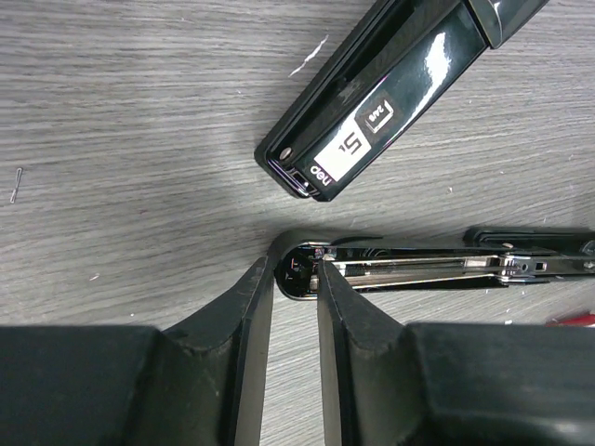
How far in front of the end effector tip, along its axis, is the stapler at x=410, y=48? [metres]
About 0.043 m
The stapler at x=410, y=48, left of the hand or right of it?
Right
